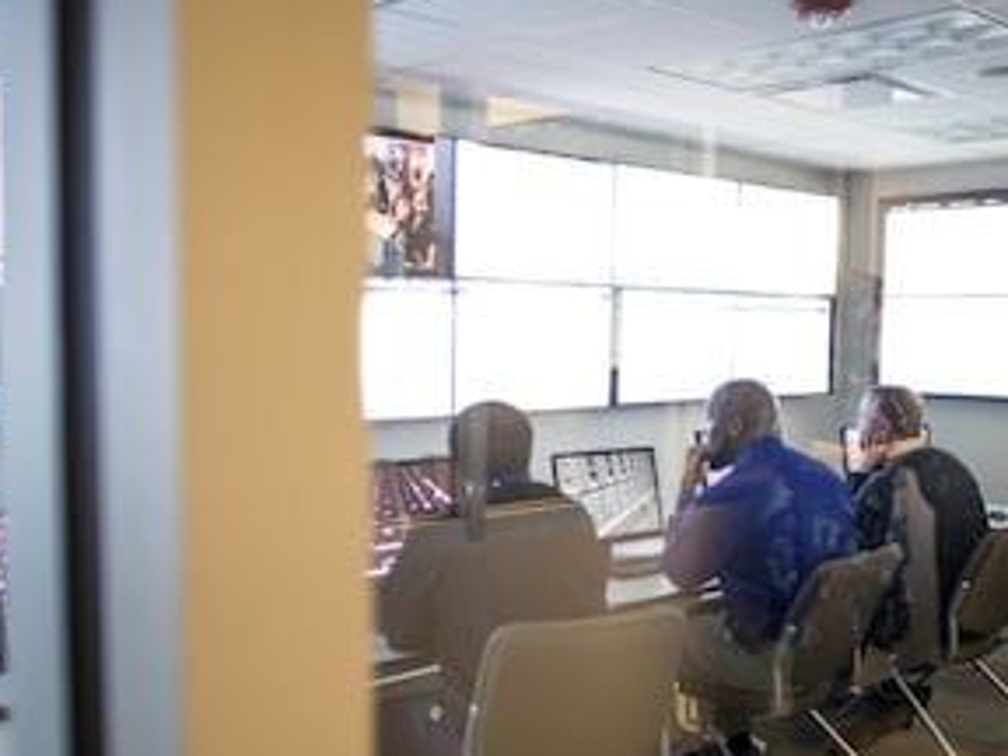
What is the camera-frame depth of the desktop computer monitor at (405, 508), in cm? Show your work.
Edges: (382, 459), (382, 576)
Real size parallel to the image plane ≈ 20.9 cm
Size in pixels = 576 - 459 = 117 px
Focal length ≈ 1160 px
Distance from the camera = focal length * real size / size in pixels = 1160 * 20.9 / 117 = 207.2 cm
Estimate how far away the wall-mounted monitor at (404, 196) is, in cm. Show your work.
Edges: (410, 135), (410, 278)
Real size parallel to the image plane ≈ 18.8 cm
Size in pixels = 278 - 135 = 143 px
Distance from the camera = focal length * real size / size in pixels = 1160 * 18.8 / 143 = 152.5 cm
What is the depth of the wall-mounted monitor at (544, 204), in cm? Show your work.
Edges: (455, 212), (614, 212)
Real size parallel to the image plane ≈ 31.9 cm
Size in pixels = 614 - 455 = 159 px
Distance from the camera = focal length * real size / size in pixels = 1160 * 31.9 / 159 = 232.7 cm
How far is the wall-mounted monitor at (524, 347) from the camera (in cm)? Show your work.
Edges: (454, 346), (612, 346)
Real size parallel to the image plane ≈ 31.4 cm
Size in pixels = 612 - 454 = 158 px
Distance from the camera = focal length * real size / size in pixels = 1160 * 31.4 / 158 = 230.5 cm
